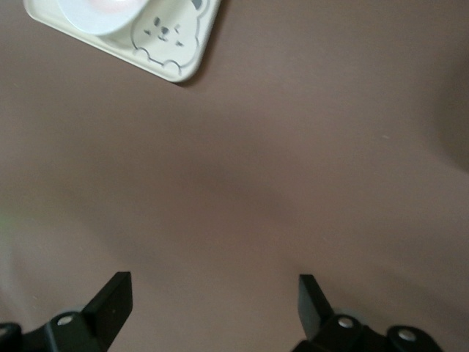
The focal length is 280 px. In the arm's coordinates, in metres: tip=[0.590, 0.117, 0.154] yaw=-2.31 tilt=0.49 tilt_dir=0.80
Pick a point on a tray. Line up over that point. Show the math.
Tray: pixel (163, 42)
Going straight down, the gripper lands at: (294, 219)
Gap right in the picture ≈ -0.167 m
Gap up in the picture ≈ 0.210 m
Picture right, in the arm's axes = (cos(yaw), sin(yaw)) = (cos(-2.31), sin(-2.31)) = (-0.674, -0.739)
Picture up, in the arm's axes = (-sin(yaw), cos(yaw)) = (0.739, -0.674)
Move = gap right × picture right + gap up × picture up = -0.167 × (-0.674, -0.739) + 0.210 × (0.739, -0.674) = (0.268, -0.018) m
Goal = tip + move = (0.590, 0.117) + (0.268, -0.018) = (0.858, 0.099) m
Distance to move = √(0.268² + (-0.018)²) = 0.269 m
Lined up already (within 0.02 m)? 0.269 ≥ 0.02, so no
